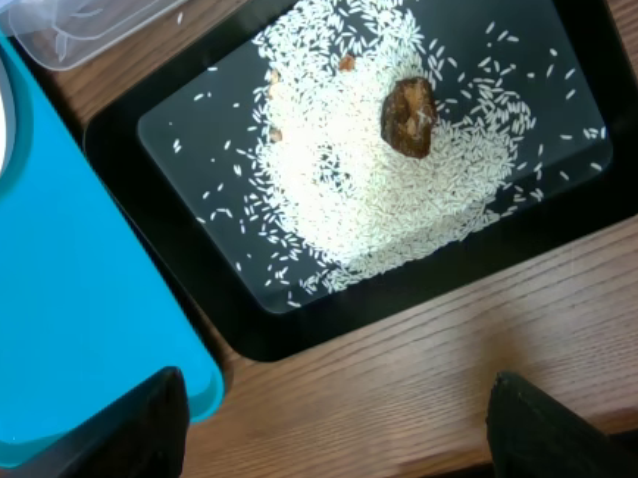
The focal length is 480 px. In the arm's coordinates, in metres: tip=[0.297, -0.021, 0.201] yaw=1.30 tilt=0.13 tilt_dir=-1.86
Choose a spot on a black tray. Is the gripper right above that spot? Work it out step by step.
Black tray: pixel (269, 331)
Where the gripper would land: (382, 142)
Error right in the picture ~ -0.074 m
Error up in the picture ~ -0.140 m
Picture right, in the arm's axes = (cos(yaw), sin(yaw)) = (cos(1.30), sin(1.30)) = (0.267, 0.964)
Picture up, in the arm's axes = (-sin(yaw), cos(yaw)) = (-0.964, 0.267)
Move = error right * picture right + error up * picture up = -0.074 * (0.267, 0.964) + (-0.140) * (-0.964, 0.267) = (0.115, -0.109) m
Goal = tip + move = (0.297, -0.021) + (0.115, -0.109) = (0.412, -0.130) m
Distance to move = sqrt(0.115**2 + (-0.109)**2) = 0.158 m
Lined up (within 0.02 m)? 0.158 >= 0.02, so no
